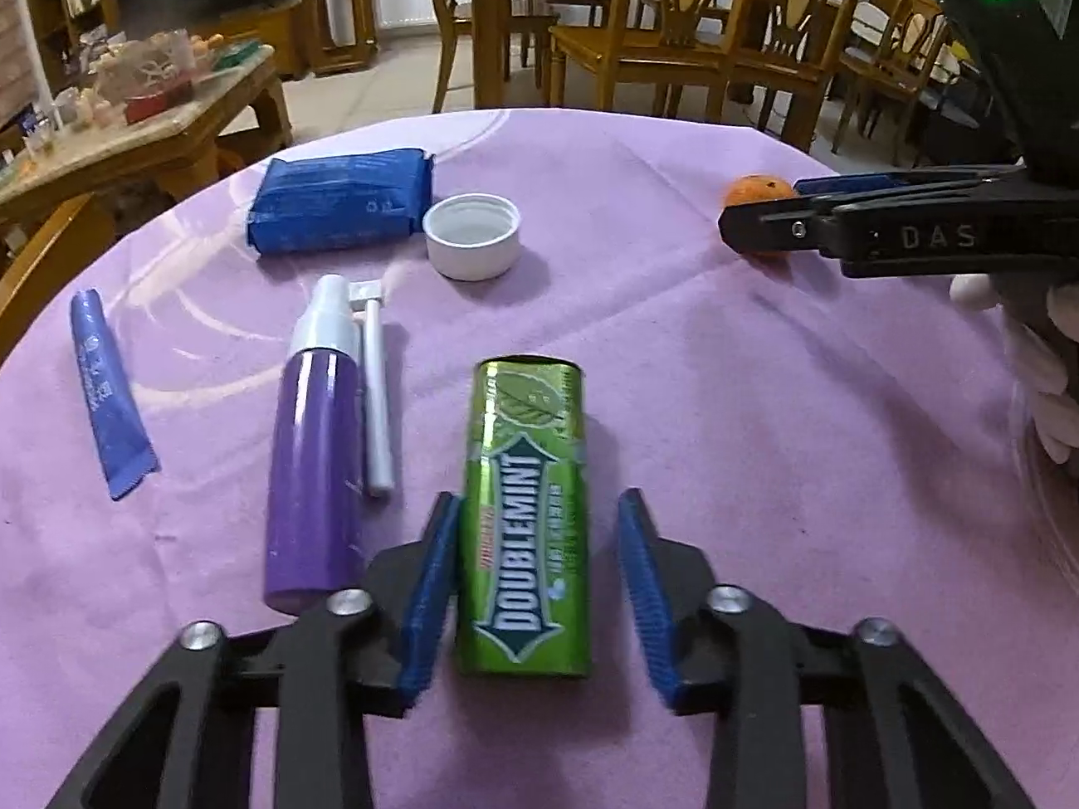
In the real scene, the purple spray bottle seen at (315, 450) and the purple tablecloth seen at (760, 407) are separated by one hundred thirty-five millimetres, point to point.
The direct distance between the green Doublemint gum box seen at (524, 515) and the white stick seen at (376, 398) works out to sixty-two millimetres.
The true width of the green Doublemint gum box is twenty-eight millimetres.
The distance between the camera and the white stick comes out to one hundred forty-six millimetres.
